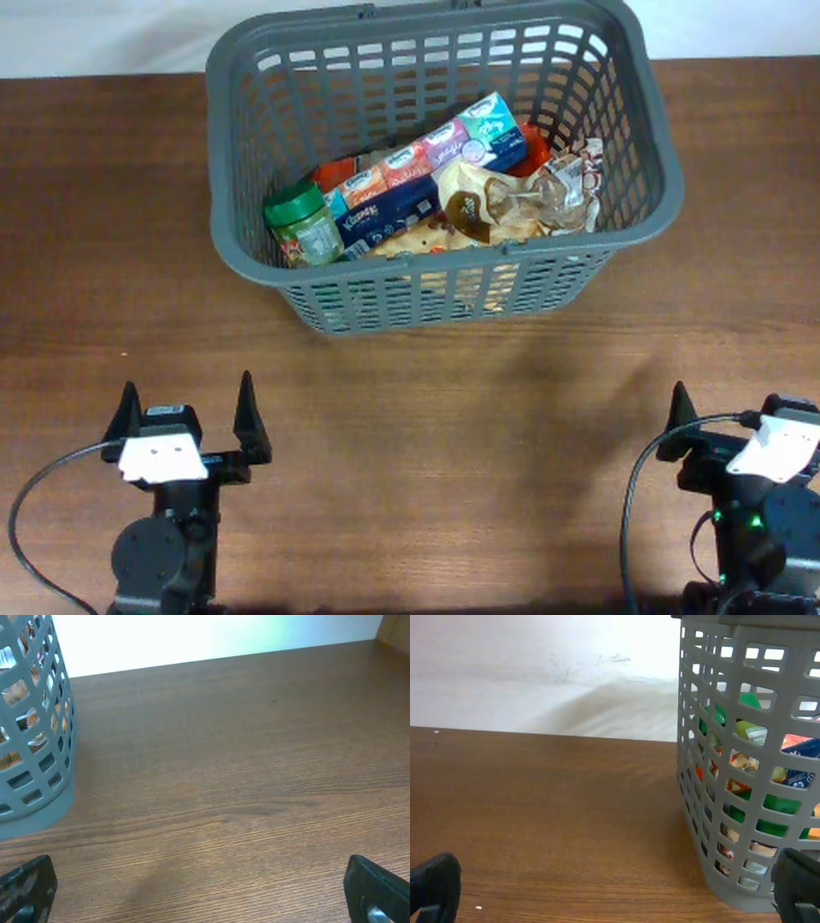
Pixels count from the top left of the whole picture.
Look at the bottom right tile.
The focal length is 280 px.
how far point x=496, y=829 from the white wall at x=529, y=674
Point x=496, y=829 and the white wall at x=529, y=674 are 13.7 in apart.
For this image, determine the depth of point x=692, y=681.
The depth at point x=692, y=681 is 11.1 in.
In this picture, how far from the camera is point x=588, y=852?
Point x=588, y=852 appears at a camera distance of 13.2 in.
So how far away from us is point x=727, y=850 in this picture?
The distance from the camera to point x=727, y=850 is 9.8 in.
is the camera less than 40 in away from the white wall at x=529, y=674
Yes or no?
Yes.
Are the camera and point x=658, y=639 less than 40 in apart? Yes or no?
Yes.
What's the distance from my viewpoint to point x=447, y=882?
The distance from the camera to point x=447, y=882 is 3.6 in.
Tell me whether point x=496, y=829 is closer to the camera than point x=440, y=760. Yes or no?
Yes.
